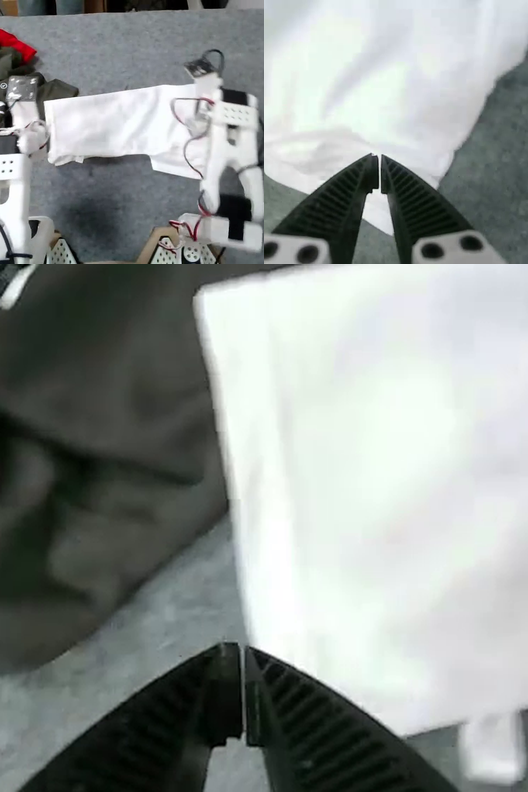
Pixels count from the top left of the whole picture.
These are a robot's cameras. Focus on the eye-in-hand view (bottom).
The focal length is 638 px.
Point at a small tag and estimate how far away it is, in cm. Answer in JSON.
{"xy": [492, 748], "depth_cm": 19.8}
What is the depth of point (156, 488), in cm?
20.4
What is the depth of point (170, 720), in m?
0.103
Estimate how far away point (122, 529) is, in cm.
20.2
